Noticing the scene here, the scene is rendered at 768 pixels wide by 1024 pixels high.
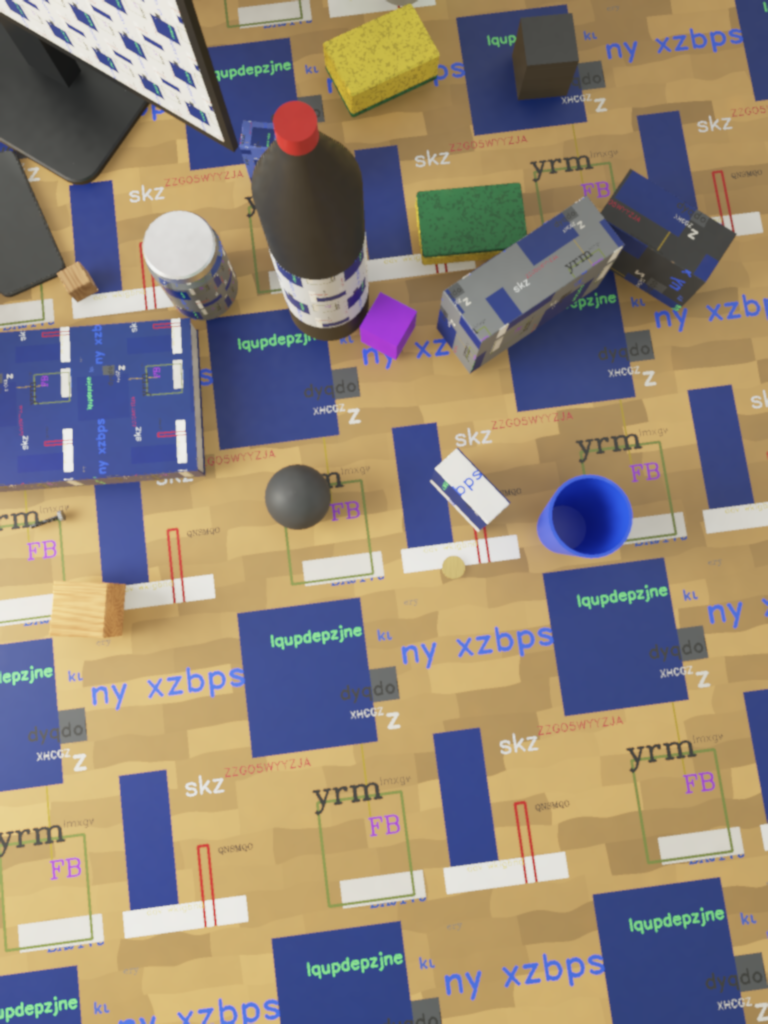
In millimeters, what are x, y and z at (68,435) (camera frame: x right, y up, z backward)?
(-322, 78, -772)

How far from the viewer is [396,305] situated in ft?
2.559

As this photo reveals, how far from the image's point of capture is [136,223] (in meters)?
0.837

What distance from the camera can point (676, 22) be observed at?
2.841 ft

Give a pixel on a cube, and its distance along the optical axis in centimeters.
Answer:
[388,326], 77.7 centimeters

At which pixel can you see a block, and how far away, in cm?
(87, 609), 73.3 cm

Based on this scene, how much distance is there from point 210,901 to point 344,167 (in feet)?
2.249

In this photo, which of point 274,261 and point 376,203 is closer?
point 274,261

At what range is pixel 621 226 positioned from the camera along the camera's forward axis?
75.6cm

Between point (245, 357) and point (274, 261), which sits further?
point (245, 357)

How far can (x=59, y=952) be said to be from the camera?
74.4cm

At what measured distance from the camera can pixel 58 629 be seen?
0.730 metres

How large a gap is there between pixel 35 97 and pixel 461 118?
47.7 centimetres

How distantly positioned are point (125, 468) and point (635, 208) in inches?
22.71

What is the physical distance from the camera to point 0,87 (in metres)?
0.847

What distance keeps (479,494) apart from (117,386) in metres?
0.387

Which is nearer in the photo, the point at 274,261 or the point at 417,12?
the point at 274,261

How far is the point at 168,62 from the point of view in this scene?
2.107 feet

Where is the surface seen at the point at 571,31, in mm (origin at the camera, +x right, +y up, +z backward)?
(199, 511, -804)
